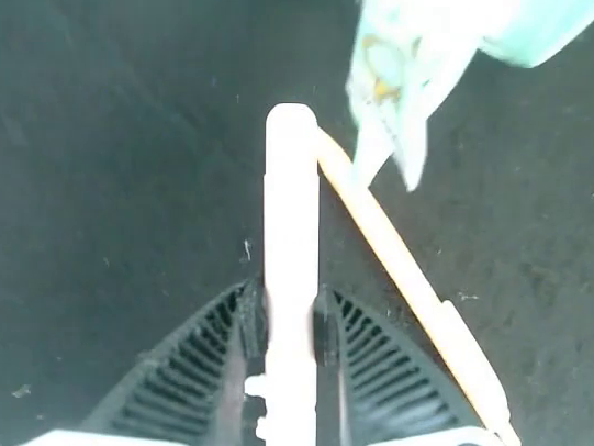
Of the two, the yellow pen located at column 410, row 285 and the white pen located at column 290, row 200, which is closest to the camera?
a) the white pen b) the yellow pen
Answer: a
So how far away from us is the spot at column 112, row 18 in this picture?
a) 5 cm b) 22 cm c) 8 cm d) 13 cm
Answer: b
Is the spot at column 183, row 431 less than 5.4 cm from the camera?
a) Yes b) No
Answer: b
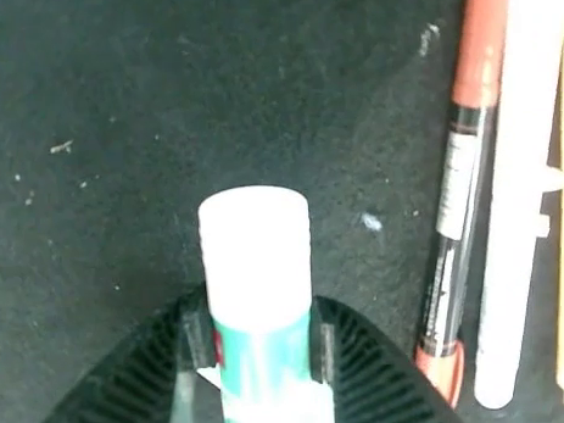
Of the two, the orange marker located at column 457, row 198 and the teal glue stick located at column 251, row 284, which is closest to the camera?
a) the teal glue stick b) the orange marker
Answer: a
So how far away from us is the spot at column 87, row 68 in this picture?
a) 15 cm b) 4 cm c) 10 cm d) 7 cm
Answer: a
Is the spot at column 50, row 103 less than 9 cm from the camera?
a) No b) Yes
Answer: a
